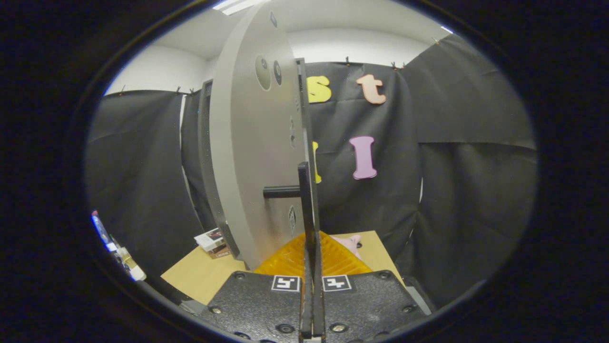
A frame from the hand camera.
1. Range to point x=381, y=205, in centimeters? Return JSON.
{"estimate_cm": 98.8}
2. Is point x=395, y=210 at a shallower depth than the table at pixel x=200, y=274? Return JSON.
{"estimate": false}
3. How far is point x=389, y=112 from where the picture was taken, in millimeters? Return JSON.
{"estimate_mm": 849}
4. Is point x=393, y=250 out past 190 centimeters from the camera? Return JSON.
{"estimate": false}
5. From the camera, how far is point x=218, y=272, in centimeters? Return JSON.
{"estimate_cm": 53.9}
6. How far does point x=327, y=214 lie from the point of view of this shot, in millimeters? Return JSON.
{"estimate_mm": 1017}
